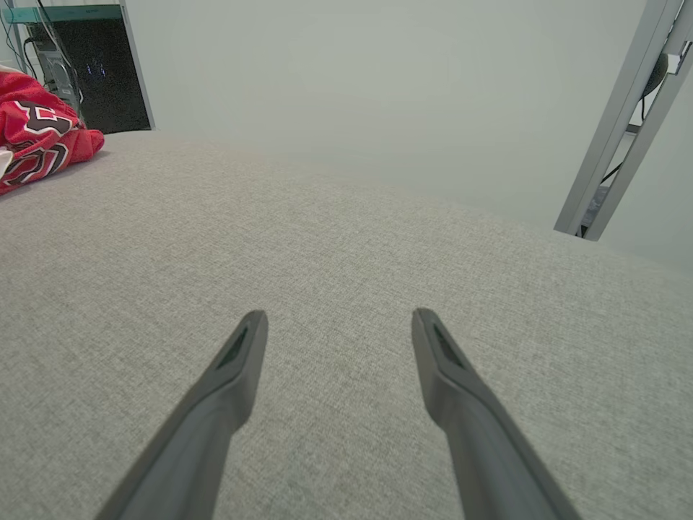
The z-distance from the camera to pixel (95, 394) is 13.9 centimeters.
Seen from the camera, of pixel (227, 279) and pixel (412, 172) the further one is pixel (412, 172).
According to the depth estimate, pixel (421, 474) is 11.8 centimeters from the camera.
